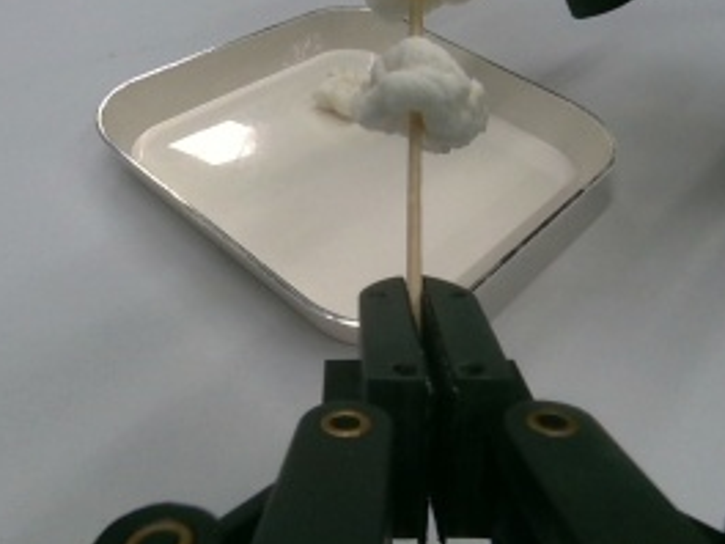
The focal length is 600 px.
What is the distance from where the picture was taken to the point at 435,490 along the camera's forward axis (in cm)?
8.1

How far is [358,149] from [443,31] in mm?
123

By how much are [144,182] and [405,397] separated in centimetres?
15.6

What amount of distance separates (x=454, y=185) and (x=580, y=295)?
0.202 feet

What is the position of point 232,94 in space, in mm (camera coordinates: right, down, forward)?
(-55, -74, 252)

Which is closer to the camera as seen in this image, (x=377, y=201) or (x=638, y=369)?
(x=638, y=369)

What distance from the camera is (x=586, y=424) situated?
6.9 centimetres

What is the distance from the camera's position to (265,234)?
0.199 m

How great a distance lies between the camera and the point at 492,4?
348 millimetres

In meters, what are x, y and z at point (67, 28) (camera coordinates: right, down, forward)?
(-0.141, -0.116, 0.283)

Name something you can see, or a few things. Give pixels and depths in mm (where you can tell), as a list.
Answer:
- thin wooden skewer (413, 223)
- tray (179, 199): 183 mm

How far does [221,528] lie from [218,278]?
133 mm

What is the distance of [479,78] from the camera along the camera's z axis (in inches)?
10.24

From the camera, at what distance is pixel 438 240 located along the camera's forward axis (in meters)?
0.204

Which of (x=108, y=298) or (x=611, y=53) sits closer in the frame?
(x=108, y=298)

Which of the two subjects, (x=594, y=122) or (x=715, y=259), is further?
(x=594, y=122)

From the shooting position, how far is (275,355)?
16.8 cm

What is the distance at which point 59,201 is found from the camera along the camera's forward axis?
20.2cm
